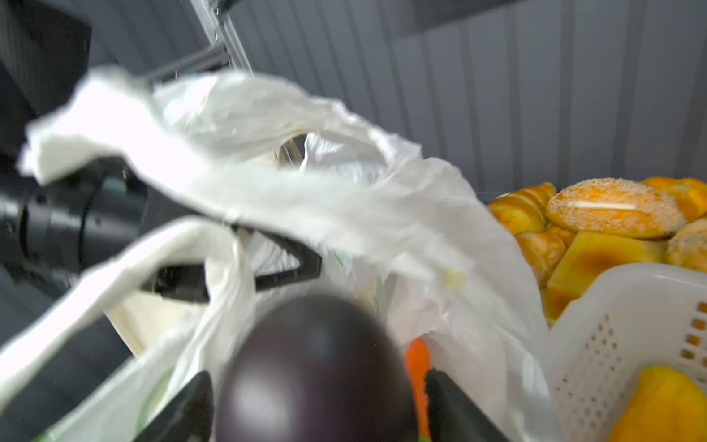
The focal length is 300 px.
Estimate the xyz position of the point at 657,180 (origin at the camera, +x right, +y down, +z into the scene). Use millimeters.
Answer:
(363, -46, 405)

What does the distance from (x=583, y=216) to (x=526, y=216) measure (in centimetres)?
6.6

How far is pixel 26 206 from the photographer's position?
0.128 m

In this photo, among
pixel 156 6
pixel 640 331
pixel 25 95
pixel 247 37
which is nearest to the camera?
pixel 25 95

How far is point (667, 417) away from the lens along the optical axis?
0.238 metres

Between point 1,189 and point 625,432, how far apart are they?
1.338 ft

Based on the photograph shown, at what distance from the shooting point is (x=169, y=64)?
0.571 metres

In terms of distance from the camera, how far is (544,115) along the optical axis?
1.453 ft

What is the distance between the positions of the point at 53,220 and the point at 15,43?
74mm

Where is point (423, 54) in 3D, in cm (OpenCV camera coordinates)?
(10.4, -24.0, 47.4)

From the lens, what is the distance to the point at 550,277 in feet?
1.204

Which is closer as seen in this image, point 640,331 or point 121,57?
point 640,331

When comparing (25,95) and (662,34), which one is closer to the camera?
(25,95)

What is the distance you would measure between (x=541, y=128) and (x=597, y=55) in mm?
96

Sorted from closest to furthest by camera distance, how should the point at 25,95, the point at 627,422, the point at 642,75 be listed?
the point at 25,95, the point at 627,422, the point at 642,75

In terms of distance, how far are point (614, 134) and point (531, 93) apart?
107mm

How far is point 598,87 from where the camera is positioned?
39.6 cm

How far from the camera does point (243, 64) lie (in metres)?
0.669

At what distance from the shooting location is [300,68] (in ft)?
2.001

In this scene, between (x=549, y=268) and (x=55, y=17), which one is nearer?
(x=55, y=17)

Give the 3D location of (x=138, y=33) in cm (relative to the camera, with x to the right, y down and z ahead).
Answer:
(-40.8, -33.4, 52.5)

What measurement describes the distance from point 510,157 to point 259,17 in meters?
0.532

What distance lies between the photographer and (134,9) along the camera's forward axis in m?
0.516
